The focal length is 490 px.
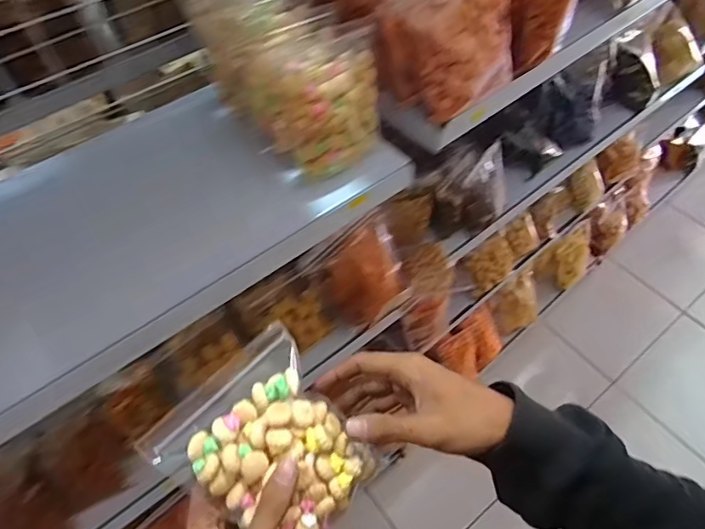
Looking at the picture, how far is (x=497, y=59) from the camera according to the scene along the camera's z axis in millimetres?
548

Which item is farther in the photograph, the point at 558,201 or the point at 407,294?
the point at 558,201

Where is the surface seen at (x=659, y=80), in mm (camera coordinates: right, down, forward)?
(655, -393, 1037)

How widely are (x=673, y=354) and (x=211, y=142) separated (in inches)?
64.99

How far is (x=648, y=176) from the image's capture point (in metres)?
1.91

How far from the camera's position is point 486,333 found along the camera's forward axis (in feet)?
4.96

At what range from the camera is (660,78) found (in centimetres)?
103.7

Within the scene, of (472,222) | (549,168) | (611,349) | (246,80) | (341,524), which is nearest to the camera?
(246,80)

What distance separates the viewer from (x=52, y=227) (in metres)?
0.61

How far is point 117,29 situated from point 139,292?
35.7cm

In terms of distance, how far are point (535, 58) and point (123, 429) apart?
0.69m

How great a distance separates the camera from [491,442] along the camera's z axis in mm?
335

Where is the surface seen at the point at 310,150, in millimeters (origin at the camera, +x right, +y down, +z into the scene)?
(-43, -116, 503)

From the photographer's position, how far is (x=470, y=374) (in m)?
1.43

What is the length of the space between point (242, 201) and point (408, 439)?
1.548 ft

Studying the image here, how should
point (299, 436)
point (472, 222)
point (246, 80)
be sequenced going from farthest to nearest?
point (472, 222) → point (246, 80) → point (299, 436)

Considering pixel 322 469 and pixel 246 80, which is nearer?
pixel 322 469

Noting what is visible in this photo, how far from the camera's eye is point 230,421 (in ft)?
1.06

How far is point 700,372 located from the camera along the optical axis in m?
1.57

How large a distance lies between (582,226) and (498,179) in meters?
0.91

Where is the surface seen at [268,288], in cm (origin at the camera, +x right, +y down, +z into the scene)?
(-12.0, 3.5, 70.1)

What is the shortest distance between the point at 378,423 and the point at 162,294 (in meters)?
0.45

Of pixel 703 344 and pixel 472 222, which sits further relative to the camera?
pixel 703 344
